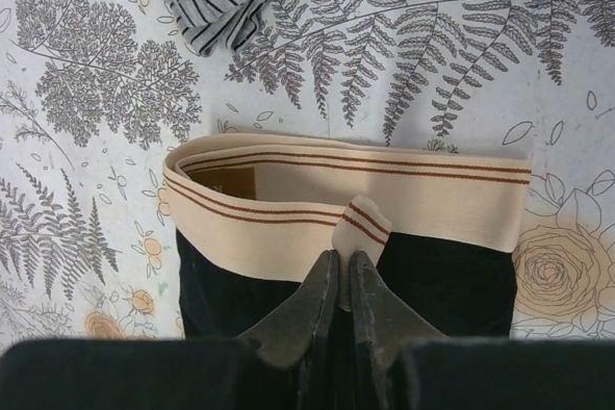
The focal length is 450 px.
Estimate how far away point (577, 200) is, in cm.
16.5
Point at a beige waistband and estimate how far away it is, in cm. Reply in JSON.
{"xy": [264, 187], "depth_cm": 19.6}
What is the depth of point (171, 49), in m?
0.215
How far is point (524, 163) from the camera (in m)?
0.166
